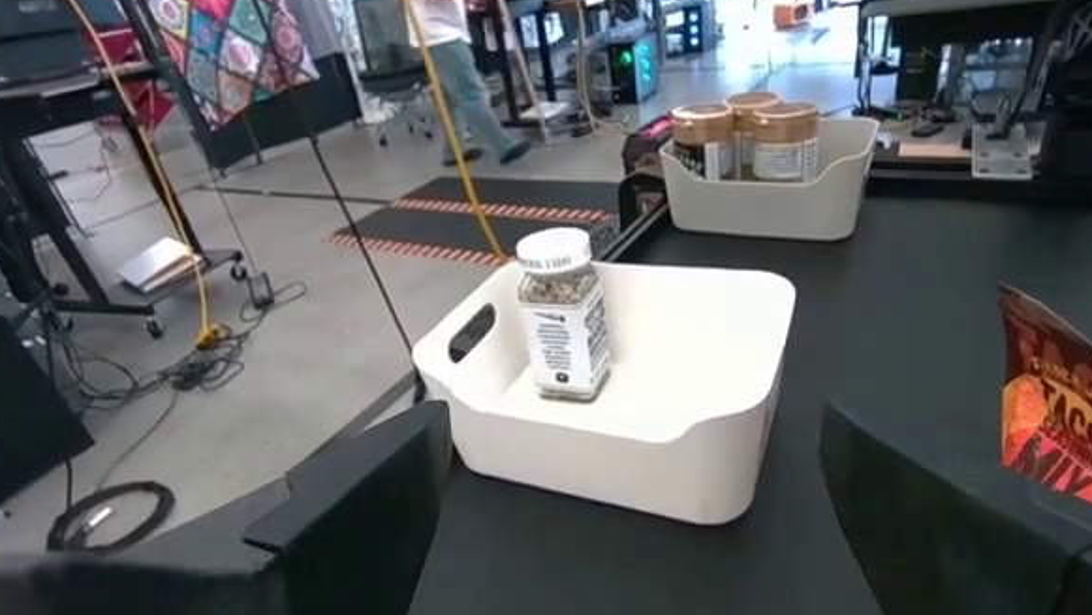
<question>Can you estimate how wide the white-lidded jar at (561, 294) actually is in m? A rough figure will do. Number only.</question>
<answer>0.05</answer>
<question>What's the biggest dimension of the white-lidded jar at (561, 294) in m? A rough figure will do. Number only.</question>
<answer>0.11</answer>
